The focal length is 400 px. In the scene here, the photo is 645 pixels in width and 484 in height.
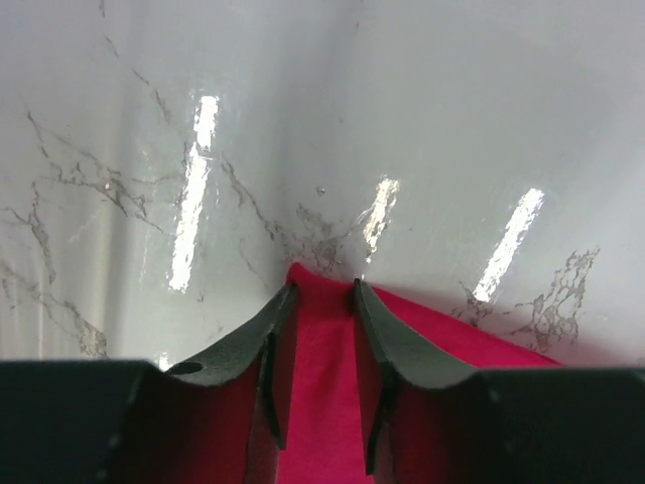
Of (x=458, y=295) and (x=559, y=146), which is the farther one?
(x=458, y=295)

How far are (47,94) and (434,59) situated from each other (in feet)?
0.38

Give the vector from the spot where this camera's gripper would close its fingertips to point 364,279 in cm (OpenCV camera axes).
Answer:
(1.6, -0.5, 0.4)

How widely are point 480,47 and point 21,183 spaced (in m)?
0.15

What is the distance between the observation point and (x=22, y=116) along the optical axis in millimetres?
118

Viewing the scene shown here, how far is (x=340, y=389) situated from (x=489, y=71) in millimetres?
134

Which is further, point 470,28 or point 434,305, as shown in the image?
point 434,305

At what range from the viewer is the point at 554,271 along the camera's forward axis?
0.16m

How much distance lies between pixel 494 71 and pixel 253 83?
0.249 feet

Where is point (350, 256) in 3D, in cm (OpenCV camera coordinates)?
(0.8, 0.5, 14.8)

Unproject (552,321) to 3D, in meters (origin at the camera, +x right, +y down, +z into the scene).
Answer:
(0.098, 0.034, 0.171)

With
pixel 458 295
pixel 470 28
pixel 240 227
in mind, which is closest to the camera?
pixel 470 28

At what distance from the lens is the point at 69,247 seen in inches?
5.40

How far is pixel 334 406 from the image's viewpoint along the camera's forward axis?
0.570 feet

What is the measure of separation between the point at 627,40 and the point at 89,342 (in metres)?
0.22

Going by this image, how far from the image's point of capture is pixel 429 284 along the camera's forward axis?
157 mm

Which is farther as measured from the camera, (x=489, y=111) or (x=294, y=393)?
(x=294, y=393)

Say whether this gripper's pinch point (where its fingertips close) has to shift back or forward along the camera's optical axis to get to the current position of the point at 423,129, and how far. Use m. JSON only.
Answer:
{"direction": "back", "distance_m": 0.019}

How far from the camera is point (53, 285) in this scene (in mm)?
143

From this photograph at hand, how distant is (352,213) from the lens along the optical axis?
0.14 m

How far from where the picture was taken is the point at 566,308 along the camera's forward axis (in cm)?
16.8

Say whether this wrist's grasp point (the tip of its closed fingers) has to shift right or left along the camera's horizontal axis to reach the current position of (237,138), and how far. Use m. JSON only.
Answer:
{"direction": "left", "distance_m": 0.027}

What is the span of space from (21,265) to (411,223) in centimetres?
14.0

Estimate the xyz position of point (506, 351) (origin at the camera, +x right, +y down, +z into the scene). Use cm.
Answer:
(7.7, 4.7, 17.0)

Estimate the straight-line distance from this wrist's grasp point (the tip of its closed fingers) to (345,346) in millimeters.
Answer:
27

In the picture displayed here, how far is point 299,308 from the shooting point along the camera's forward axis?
152mm

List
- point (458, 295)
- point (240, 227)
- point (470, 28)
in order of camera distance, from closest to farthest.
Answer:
point (470, 28)
point (240, 227)
point (458, 295)
